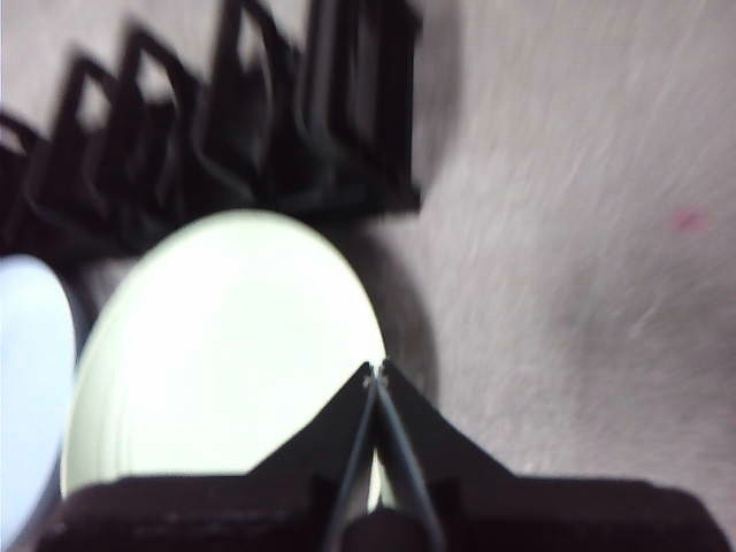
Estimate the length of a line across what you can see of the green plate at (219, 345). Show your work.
Physical size: about 18.0 cm
Edges: (61, 477), (335, 249)
Apparent size = sqrt((335 - 61)^2 + (477 - 249)^2) = 356 px
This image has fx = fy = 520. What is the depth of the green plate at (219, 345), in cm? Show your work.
Depth = focal length * physical size / apparent size = 520 * 18.0 / 356 = 26.3 cm
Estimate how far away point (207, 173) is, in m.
0.311
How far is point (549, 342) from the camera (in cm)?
20.6
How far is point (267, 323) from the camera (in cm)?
26.7
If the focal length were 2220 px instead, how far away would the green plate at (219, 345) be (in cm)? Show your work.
Depth = focal length * physical size / apparent size = 2220 * 18.0 / 356 = 112.2 cm
